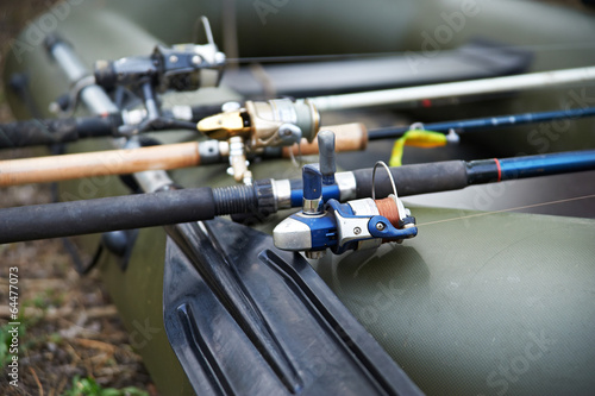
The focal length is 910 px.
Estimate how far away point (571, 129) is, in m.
1.162
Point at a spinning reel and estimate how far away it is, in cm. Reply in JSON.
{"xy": [342, 215], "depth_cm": 75.2}
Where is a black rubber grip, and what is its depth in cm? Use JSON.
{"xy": [413, 178], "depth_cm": 82.0}
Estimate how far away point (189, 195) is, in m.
0.781
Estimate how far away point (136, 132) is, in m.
0.993
